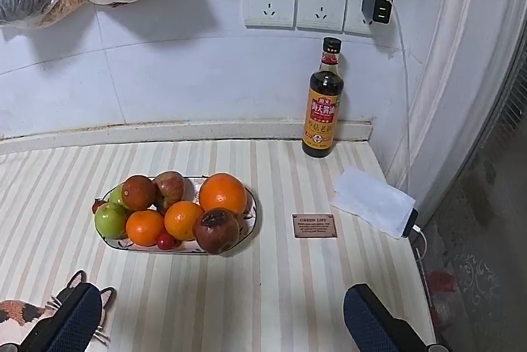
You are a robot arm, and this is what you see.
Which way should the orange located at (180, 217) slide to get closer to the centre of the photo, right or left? right
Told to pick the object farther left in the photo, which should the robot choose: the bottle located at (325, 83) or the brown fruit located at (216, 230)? the brown fruit
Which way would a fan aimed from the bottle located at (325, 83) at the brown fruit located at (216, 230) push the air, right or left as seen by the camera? left
